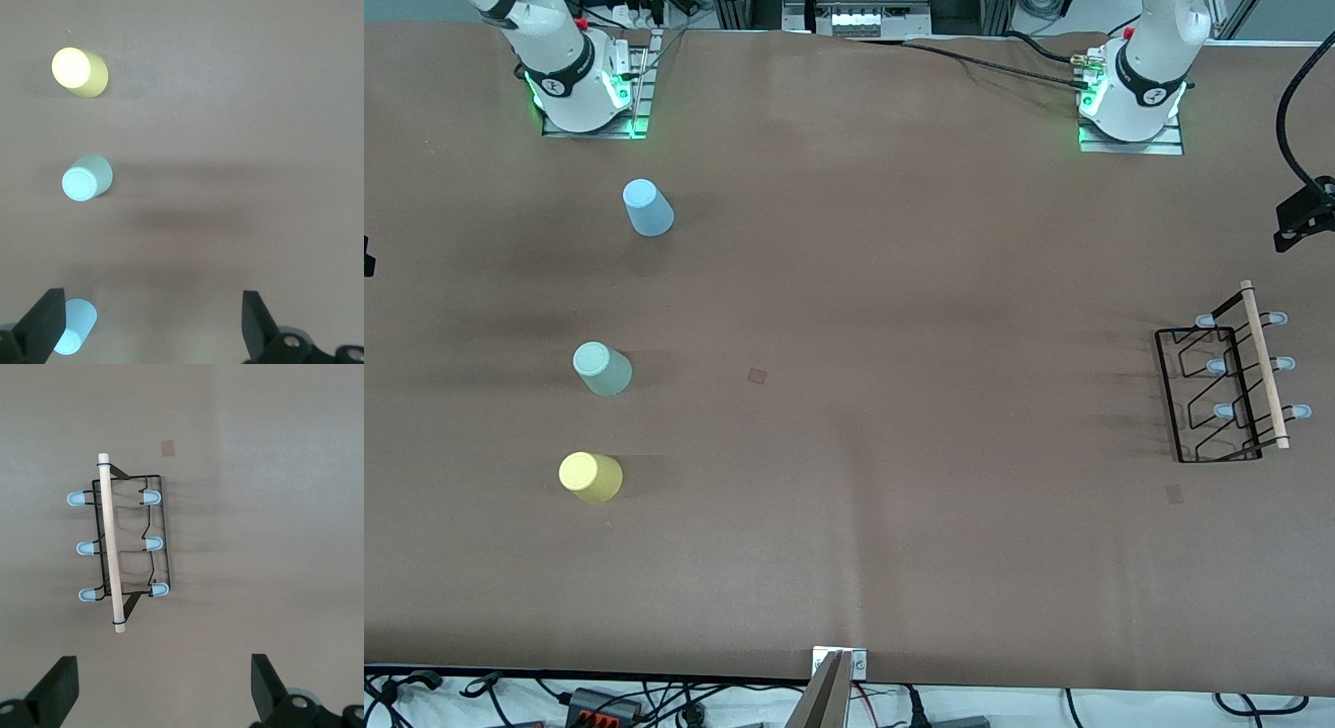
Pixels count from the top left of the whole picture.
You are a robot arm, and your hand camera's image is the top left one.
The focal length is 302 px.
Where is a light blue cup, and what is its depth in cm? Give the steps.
Location: (75, 327)
Edges: (69, 355), (84, 299)
Apparent size = √((84 − 69)² + (355 − 299)²) = 58 px
Physical size ≈ 11.0 cm
Distance = focal length × physical size ÷ apparent size = 302 × 11.0 ÷ 58 = 57.3 cm
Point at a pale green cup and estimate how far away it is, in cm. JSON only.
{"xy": [85, 178], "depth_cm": 47.2}
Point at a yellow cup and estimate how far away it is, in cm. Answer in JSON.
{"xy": [79, 72], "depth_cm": 43.6}
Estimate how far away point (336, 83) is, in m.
0.52
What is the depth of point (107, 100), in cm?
52.6
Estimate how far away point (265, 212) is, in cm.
57.6
